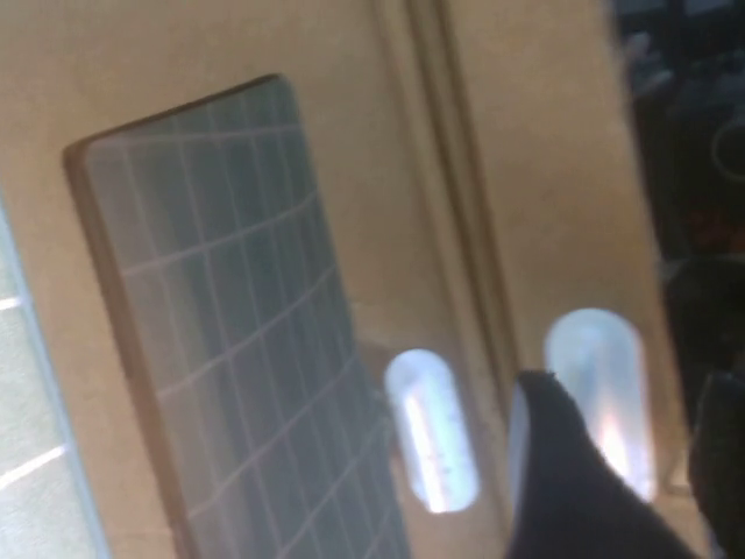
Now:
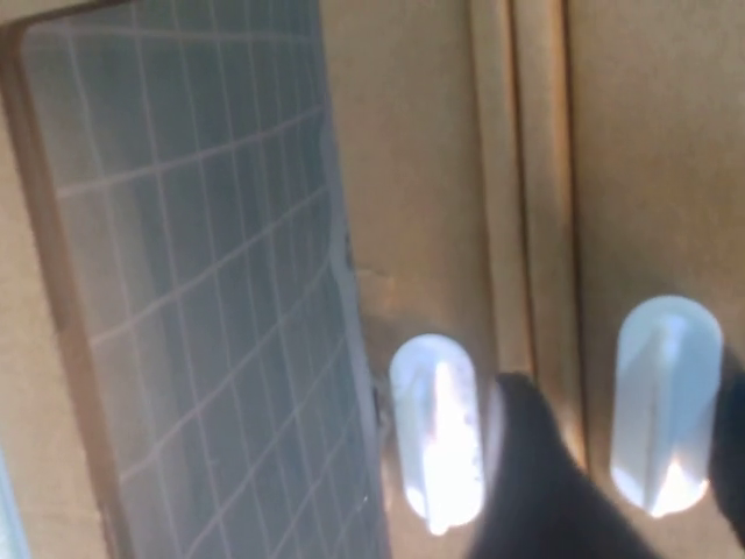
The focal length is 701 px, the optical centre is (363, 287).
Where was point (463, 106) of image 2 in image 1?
[414, 169]
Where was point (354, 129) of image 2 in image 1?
[336, 195]
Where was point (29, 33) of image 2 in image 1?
[92, 148]
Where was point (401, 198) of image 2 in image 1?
[377, 243]
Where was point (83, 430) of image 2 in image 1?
[152, 459]
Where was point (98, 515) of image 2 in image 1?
[169, 531]
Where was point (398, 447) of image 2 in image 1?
[399, 446]
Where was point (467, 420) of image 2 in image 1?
[452, 417]
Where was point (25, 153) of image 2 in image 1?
[94, 240]
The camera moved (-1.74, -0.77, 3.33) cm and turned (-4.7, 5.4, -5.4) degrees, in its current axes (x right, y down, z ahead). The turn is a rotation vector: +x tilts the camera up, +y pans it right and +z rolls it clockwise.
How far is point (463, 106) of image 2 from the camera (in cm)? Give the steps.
Same point in image 1: (414, 169)
Lens distortion: small
Without the rotation = (414, 169) rotated by (4.7, -5.4, 5.4) degrees = (362, 112)
Shift in x = 362 - 463 = -101 px
Pixels from centre = 362 - 363 = -1 px
Depth = (focal length · move right - pixels from centre · move ahead) / shift = (701 · (-1.74) - (-1) · 3.33) / (-101) = (-1219.74 - (-3.33)) / (-101) = -1216.41 / (-101) = 12.0 cm
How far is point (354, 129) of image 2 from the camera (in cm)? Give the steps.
Same point in image 1: (336, 195)
Lens distortion: small
Without the rotation = (336, 195) rotated by (4.7, -5.4, 5.4) degrees = (280, 129)
Shift in x = 280 - 354 = -74 px
Pixels from centre = 280 - 363 = -83 px
Depth = (focal length · move right - pixels from centre · move ahead) / shift = (701 · (-1.74) - (-83) · 3.33) / (-74) = (-1219.74 - (-276.39)) / (-74) = -943.35 / (-74) = 12.7 cm
